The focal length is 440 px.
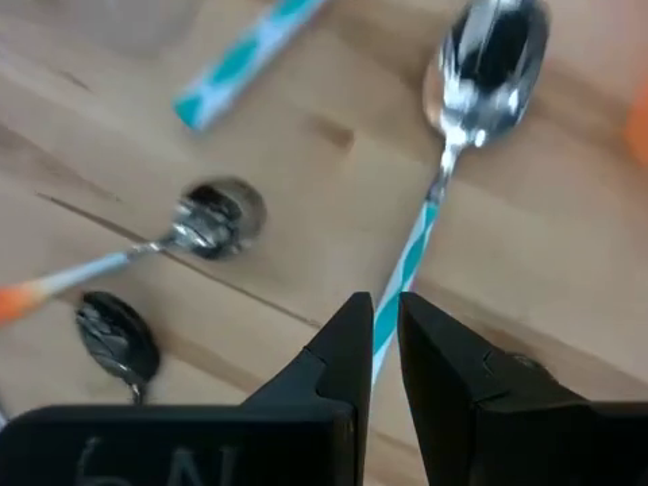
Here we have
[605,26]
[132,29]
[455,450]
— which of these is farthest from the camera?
[132,29]

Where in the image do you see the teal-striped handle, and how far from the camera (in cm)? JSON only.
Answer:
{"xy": [404, 276], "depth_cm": 19.0}

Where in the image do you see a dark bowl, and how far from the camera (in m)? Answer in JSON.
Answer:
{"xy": [118, 336], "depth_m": 0.198}

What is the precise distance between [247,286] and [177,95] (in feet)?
0.297

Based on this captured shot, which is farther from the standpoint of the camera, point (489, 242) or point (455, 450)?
point (489, 242)

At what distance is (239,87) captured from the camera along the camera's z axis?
7.34 inches

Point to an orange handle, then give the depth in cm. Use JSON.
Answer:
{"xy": [124, 257], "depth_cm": 21.0}

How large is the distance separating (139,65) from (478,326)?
18.9 cm

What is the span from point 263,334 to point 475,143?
12.6 cm

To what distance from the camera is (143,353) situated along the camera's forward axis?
0.204 m

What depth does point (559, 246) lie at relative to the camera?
0.182 metres

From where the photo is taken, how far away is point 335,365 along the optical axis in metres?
0.069

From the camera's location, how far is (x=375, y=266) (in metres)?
0.194

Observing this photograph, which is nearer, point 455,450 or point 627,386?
point 455,450

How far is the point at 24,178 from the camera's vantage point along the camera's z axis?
8.35 inches

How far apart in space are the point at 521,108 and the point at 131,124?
16.7cm

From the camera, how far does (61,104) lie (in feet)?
0.671

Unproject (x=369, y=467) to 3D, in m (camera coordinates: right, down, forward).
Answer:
(0.022, 0.107, 0.209)

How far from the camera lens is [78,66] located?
0.201 m

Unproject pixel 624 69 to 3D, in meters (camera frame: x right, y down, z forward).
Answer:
(0.121, -0.070, 0.168)
